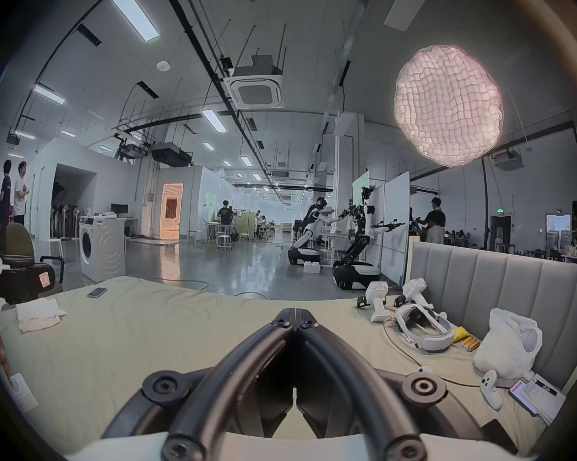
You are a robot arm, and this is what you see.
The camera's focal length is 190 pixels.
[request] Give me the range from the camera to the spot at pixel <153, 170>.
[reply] Its depth is about 6.04 metres.
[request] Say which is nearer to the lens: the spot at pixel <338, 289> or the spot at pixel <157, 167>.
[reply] The spot at pixel <338, 289>.
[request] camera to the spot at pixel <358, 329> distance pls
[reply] Maybe 0.68 metres.
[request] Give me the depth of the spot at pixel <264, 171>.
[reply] I'd estimate 7.27 metres.
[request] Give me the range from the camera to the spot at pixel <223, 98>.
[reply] Depth: 3.29 metres.
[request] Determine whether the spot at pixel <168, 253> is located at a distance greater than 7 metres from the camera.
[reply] no
